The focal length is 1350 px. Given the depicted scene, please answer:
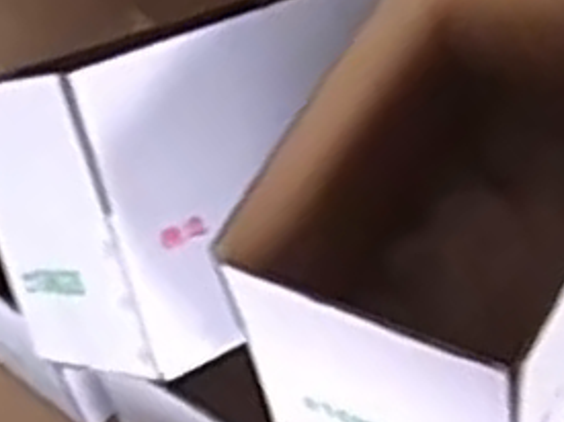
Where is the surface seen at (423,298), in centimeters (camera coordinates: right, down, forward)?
(13.3, 8.2, 126.9)

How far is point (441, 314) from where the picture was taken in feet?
4.183

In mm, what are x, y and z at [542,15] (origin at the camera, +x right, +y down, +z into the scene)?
(229, -172, 1202)

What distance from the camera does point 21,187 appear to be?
131.0 cm

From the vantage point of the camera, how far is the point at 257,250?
1168mm

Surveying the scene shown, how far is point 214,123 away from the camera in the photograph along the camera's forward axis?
4.313ft

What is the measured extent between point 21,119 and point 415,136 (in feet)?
1.186

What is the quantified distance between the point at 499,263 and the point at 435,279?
0.070 metres

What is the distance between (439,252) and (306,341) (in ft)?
0.766

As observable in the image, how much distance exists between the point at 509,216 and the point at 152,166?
1.124 ft

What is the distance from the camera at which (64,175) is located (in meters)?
1.243

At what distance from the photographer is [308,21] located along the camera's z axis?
133.2cm

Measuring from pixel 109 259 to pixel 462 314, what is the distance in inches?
13.25

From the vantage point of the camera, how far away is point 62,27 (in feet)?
7.765

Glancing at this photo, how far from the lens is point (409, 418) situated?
113.3cm

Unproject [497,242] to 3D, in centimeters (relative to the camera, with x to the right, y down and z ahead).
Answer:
(20.7, 3.1, 129.7)

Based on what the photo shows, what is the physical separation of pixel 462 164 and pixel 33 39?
4.184 feet

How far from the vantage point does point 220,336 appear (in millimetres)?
1253
